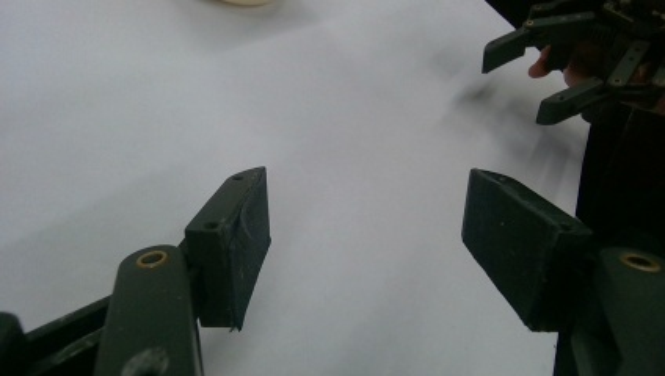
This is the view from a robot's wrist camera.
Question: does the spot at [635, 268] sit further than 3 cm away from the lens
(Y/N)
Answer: Y

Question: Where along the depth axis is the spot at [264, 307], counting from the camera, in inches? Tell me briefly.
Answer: The camera sees the spot at [264, 307] at a depth of 5.6 in.

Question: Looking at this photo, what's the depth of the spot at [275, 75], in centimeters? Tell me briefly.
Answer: The estimated depth of the spot at [275, 75] from the camera is 21.1 cm.

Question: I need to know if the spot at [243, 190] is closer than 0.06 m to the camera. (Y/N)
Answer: N

